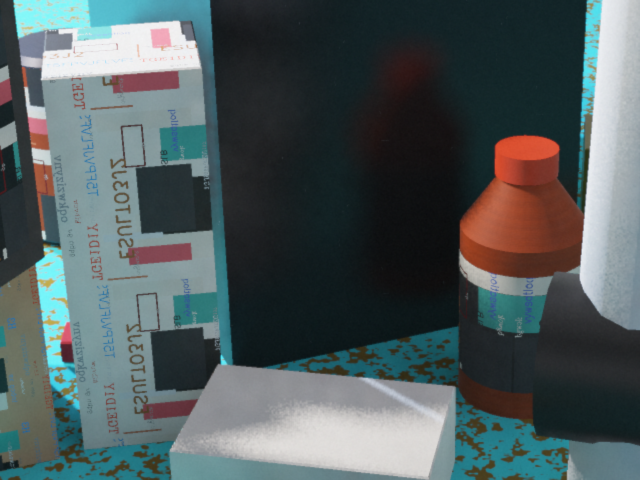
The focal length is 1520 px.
Along the viewing direction, how far away is the box seen at (133, 224), in millimetres?
689 mm
Any idea how far the box seen at (133, 224) is from the bottle seen at (512, 273), in millimetres?
179 mm
Along the optical axis, what's the offset from the point at (556, 419) to the point at (118, 314), in millimetres?
146 mm
If I'm looking through this camera, how far away is the point at (502, 142), in millimetres?
728 mm
Quick sanity check: the bottle seen at (512, 273) more than 500 mm out from the camera? Return a boolean.
true
